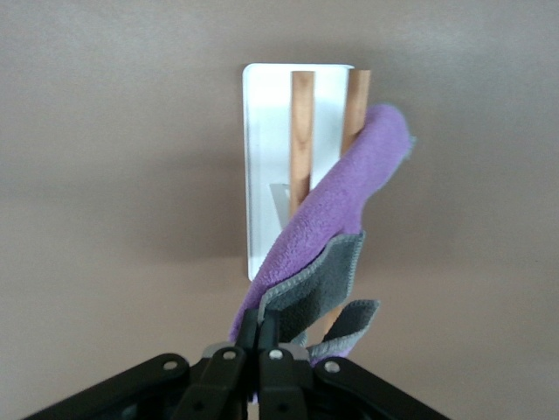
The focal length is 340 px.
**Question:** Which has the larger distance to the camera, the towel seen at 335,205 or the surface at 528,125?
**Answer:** That's the surface at 528,125.

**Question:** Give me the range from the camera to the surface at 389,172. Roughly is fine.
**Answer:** 9 inches or so.

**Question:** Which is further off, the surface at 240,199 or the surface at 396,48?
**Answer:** The surface at 240,199 is farther.

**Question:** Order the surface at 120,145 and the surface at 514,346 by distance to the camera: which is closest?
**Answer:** That's the surface at 120,145.

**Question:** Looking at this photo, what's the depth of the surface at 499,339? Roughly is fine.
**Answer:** About 20 inches.

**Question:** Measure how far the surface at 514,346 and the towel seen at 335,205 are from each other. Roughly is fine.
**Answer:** It comes to 20 inches.

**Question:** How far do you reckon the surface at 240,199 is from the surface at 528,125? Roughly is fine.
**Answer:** approx 13 inches

